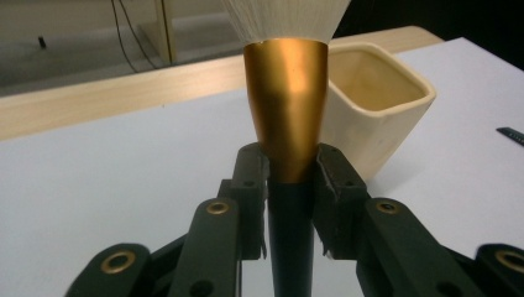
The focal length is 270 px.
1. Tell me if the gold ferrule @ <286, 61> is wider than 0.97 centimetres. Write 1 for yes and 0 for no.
1
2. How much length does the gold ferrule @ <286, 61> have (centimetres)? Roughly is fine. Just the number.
4
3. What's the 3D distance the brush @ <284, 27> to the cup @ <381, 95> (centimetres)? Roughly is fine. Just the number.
19
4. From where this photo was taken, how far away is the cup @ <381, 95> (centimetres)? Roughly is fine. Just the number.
24
